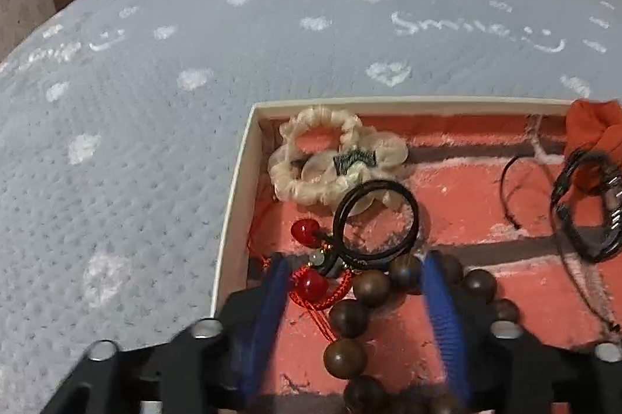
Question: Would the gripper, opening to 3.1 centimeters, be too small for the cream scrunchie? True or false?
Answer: True

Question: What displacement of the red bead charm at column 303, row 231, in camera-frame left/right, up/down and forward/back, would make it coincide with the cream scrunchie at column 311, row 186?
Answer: 0.3 centimeters right, then 2.4 centimeters up, then 0.6 centimeters forward

